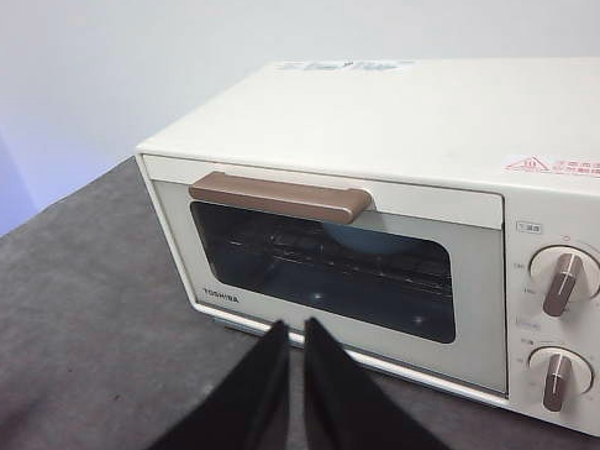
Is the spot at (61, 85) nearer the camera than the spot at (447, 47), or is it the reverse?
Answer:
The spot at (447, 47)
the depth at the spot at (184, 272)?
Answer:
~520 millimetres
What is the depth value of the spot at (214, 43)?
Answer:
~826 millimetres
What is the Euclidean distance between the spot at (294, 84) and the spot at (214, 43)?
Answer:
~373 millimetres
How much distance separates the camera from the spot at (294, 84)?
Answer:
~505 millimetres
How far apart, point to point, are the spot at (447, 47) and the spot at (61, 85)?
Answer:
~712 millimetres
